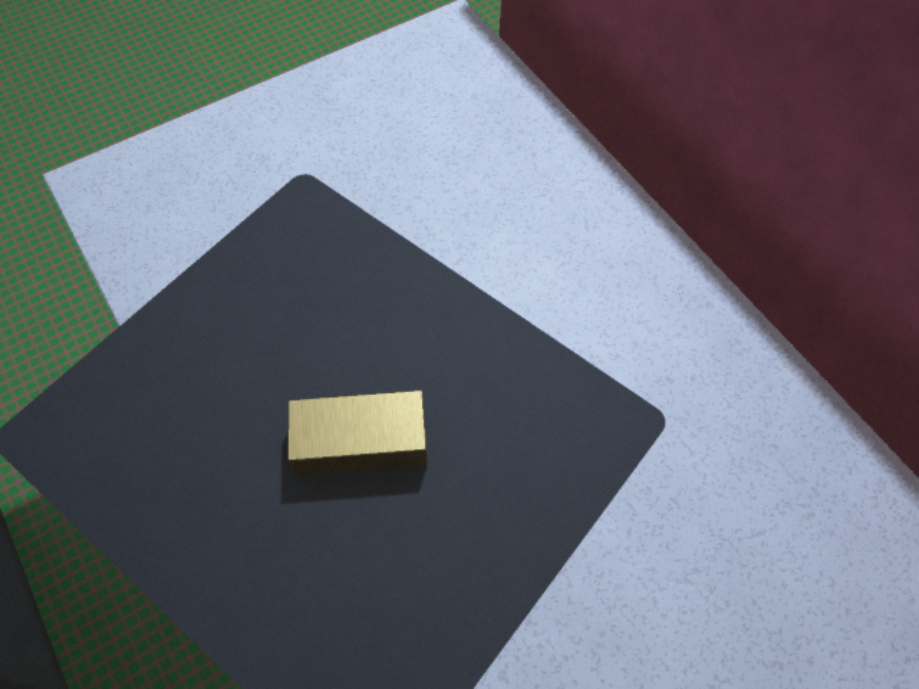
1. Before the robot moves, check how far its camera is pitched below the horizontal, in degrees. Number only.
61
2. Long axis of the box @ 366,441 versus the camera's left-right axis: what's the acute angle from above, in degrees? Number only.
5
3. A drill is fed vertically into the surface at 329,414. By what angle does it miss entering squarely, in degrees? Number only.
0
